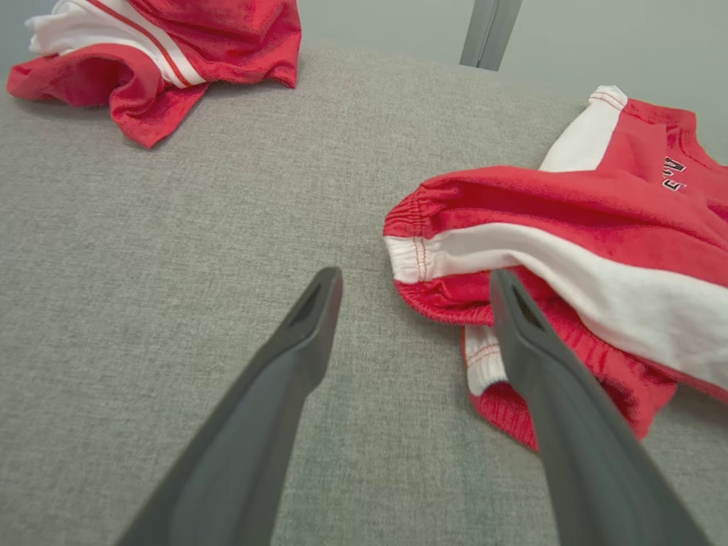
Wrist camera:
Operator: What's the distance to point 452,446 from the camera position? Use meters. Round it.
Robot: Depth: 0.14 meters.
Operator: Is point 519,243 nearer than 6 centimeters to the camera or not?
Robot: No.
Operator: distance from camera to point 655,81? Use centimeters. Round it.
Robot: It's about 60 centimeters away.
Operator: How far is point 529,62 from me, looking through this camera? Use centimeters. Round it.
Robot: It's roughly 61 centimeters from the lens.
